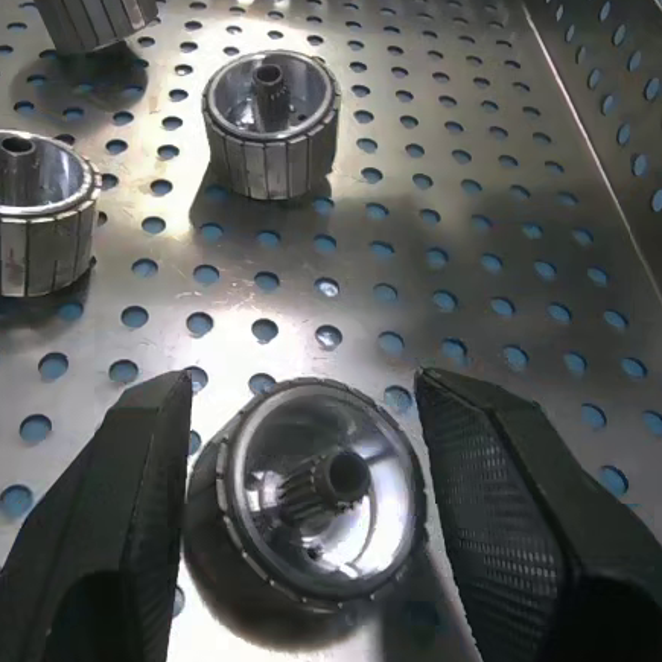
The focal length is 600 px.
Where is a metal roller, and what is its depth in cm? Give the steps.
Location: (12, 195)
Opposite edges: (12, 131), (12, 295)
Span in pixels = 295 - 131 = 164 px
Actual span ≈ 3.6 cm
Distance from the camera = focal length · actual span / span in pixels = 600 · 3.6 / 164 = 13.2 cm
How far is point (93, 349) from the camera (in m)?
0.133
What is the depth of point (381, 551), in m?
0.094
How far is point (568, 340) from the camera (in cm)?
14.7
